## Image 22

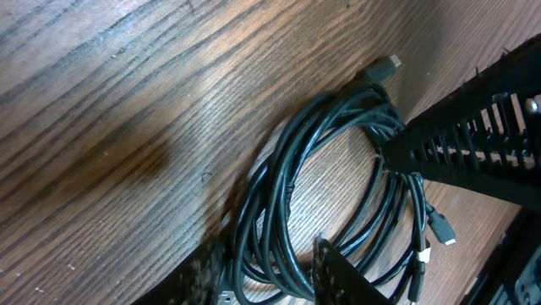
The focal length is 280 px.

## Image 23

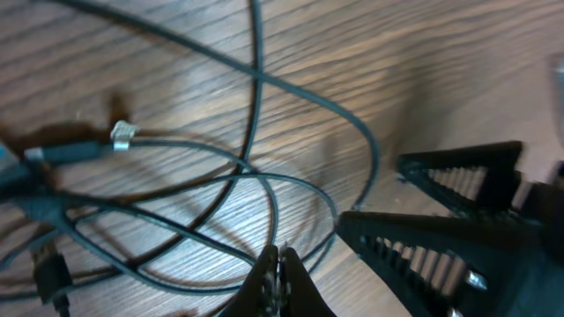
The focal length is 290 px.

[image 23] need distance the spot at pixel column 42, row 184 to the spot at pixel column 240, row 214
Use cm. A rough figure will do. 10 cm
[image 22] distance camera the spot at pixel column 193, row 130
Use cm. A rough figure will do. 12 cm
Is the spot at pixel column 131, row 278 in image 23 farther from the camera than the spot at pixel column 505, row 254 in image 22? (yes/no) no
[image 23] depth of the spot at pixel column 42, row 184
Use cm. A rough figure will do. 13 cm
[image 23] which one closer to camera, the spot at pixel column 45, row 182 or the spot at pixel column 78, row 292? the spot at pixel column 45, row 182
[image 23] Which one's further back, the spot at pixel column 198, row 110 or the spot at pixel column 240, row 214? the spot at pixel column 240, row 214
